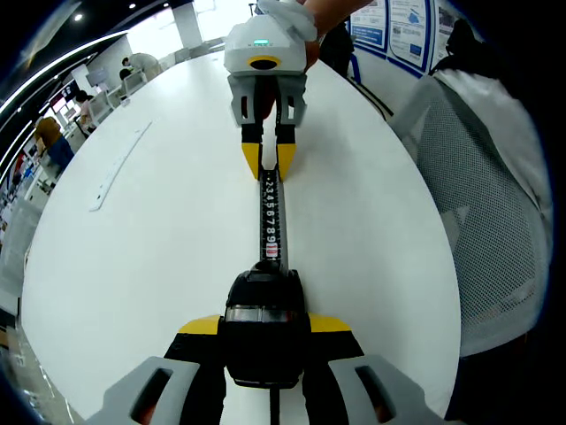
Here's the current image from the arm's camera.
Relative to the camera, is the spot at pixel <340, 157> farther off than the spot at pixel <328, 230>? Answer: Yes.
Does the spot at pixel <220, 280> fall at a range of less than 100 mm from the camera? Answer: No.
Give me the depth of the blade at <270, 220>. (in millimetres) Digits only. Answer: 196
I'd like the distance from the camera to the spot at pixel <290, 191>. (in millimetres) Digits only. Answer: 222
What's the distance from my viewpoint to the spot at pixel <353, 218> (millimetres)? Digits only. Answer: 198
